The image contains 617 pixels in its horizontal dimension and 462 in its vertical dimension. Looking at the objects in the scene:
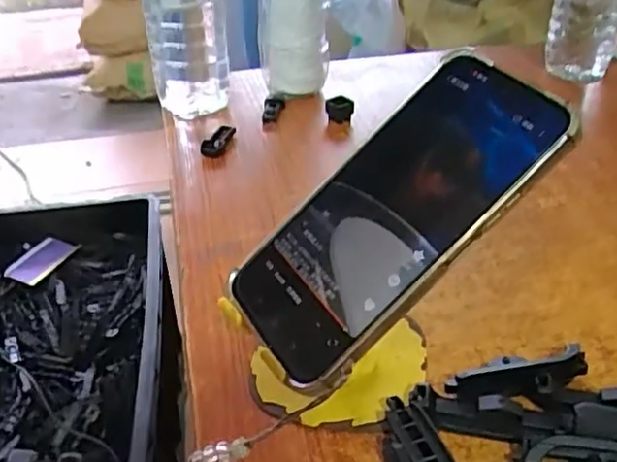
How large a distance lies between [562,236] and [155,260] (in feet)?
2.047

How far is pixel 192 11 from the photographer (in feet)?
1.748

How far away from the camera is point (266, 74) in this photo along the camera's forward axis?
654 millimetres

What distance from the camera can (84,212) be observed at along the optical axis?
3.300 ft

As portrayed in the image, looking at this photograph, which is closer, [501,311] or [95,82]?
[501,311]

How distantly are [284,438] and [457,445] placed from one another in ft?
0.271

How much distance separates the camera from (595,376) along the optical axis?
0.335 metres

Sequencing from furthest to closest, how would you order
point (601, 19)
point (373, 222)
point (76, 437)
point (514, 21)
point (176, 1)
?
1. point (514, 21)
2. point (76, 437)
3. point (601, 19)
4. point (176, 1)
5. point (373, 222)

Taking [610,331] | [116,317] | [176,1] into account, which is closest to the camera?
[610,331]

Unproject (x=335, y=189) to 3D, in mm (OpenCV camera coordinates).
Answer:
(13, -20, 312)

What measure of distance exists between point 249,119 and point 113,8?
146.5cm

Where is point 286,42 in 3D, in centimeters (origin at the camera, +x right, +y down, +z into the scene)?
(-2.0, -17.7, 59.6)

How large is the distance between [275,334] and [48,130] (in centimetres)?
193.8

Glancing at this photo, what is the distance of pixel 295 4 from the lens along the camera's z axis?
575 mm

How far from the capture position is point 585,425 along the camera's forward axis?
0.967 ft

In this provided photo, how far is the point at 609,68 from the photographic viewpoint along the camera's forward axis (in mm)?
668

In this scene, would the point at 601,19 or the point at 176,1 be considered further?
the point at 601,19

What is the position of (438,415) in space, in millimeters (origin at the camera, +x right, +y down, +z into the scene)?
(63, 90, 309)

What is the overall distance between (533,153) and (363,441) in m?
0.155

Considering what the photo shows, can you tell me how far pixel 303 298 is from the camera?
297mm

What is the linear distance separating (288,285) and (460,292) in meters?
0.139

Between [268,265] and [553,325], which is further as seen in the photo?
[553,325]

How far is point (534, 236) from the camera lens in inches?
17.29
